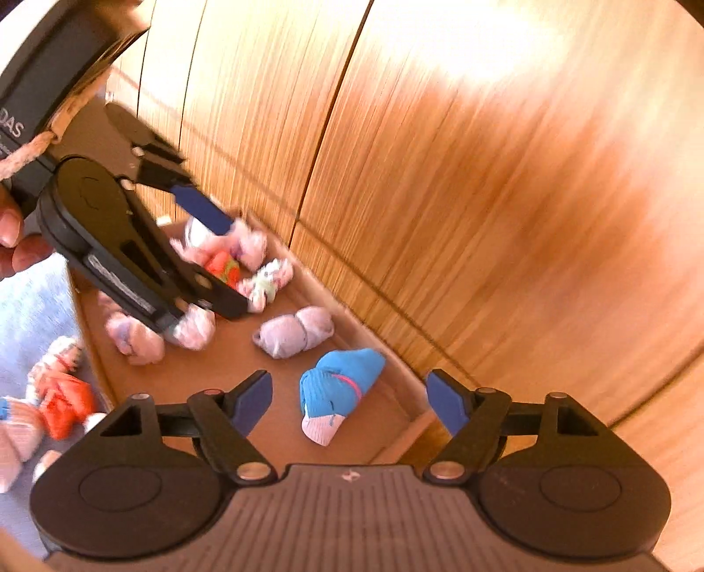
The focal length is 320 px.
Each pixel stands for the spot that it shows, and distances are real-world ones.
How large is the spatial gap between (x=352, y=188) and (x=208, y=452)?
0.956 ft

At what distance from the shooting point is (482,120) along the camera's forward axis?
0.205 m

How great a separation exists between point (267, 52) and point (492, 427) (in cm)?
43.2

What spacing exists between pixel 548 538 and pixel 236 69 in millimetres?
511

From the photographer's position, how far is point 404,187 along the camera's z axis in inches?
10.78

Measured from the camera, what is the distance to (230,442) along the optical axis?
2.56 inches

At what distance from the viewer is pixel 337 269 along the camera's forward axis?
35.8cm

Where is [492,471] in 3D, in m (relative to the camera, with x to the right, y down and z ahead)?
(0.028, 0.033, 0.052)

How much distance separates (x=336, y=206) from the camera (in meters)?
0.333

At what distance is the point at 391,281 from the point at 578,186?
197 millimetres

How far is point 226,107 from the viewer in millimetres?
390

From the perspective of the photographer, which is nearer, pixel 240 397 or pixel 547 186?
pixel 240 397

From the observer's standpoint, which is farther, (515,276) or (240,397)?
(515,276)

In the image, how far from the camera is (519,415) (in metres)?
0.079

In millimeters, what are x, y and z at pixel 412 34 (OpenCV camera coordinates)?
(56, -226, 204)

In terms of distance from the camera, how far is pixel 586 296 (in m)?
0.199

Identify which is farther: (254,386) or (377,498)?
(254,386)

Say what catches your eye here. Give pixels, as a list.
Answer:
- shallow brown cardboard box (387, 352)
